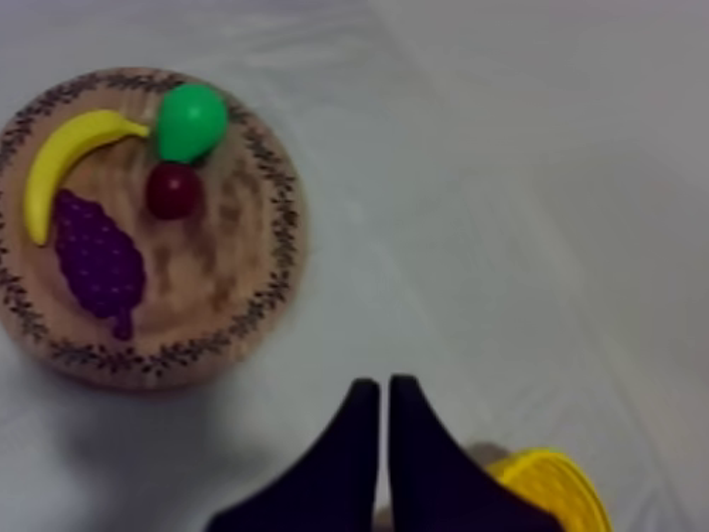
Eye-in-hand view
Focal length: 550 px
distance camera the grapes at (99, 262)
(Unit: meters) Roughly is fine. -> roughly 0.39 meters
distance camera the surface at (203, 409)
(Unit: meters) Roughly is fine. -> roughly 0.42 meters
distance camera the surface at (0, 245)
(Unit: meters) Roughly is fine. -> roughly 0.39 meters
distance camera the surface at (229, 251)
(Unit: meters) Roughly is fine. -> roughly 0.46 meters
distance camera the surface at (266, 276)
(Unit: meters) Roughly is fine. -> roughly 0.47 meters
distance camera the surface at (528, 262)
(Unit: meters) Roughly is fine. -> roughly 0.61 meters
